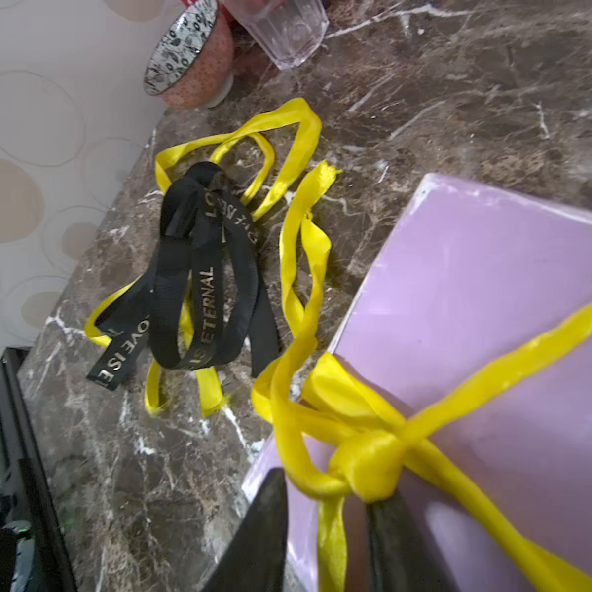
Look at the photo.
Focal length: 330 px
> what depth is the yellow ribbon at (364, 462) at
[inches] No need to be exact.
3 inches
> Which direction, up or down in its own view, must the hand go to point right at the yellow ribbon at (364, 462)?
up
